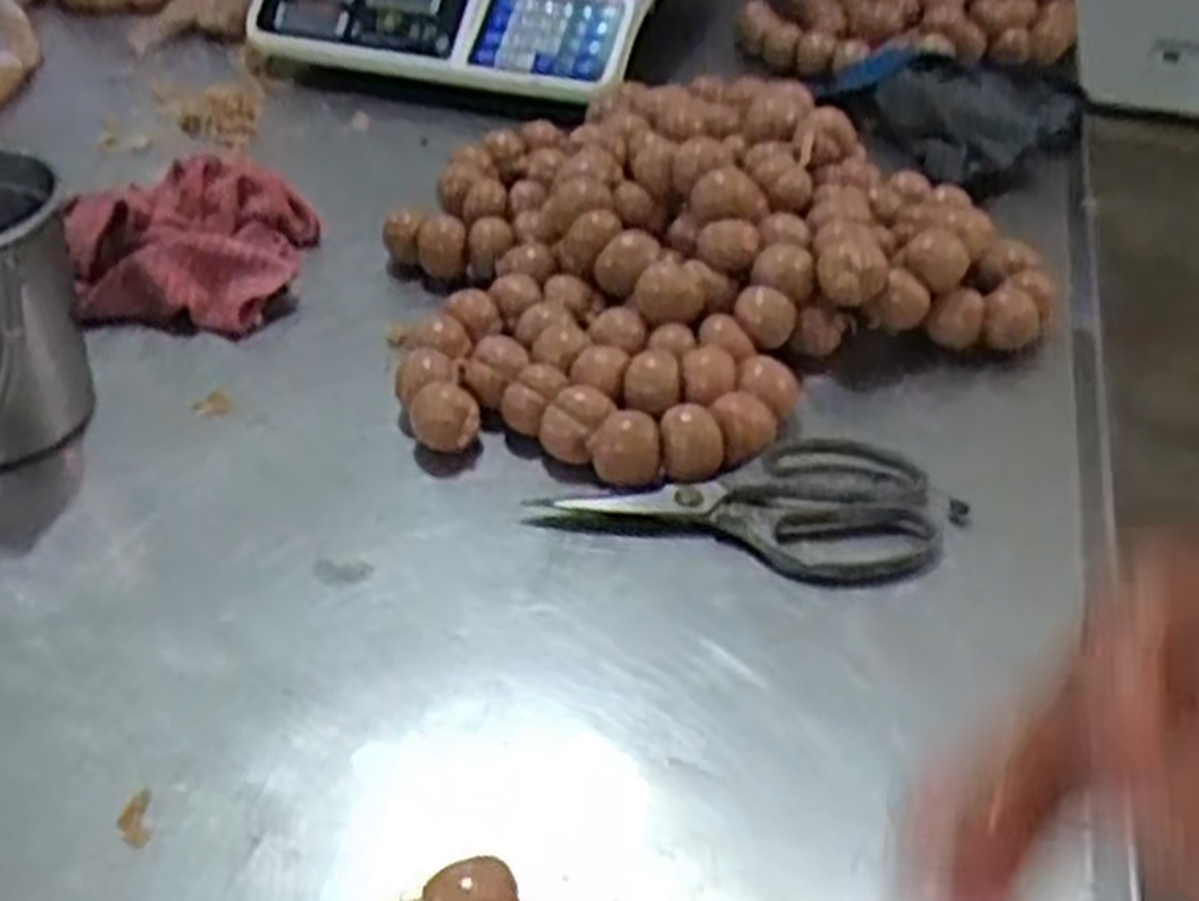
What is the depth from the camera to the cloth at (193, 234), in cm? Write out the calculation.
Edges: (65, 234), (320, 234)
Actual size across the view ≈ 16.7 cm
Size in the image = 320 - 65 = 255 px
Focal length ≈ 1240 px
Distance = focal length × actual size / size in the image = 1240 × 16.7 / 255 = 81.2 cm
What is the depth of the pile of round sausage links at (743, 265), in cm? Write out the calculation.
Edges: (406, 425), (966, 193)
Actual size across the view ≈ 37.9 cm
Size in the image = √((966 - 406)² + (425 - 193)²) = 606 px
Distance = focal length × actual size / size in the image = 1240 × 37.9 / 606 = 77.6 cm
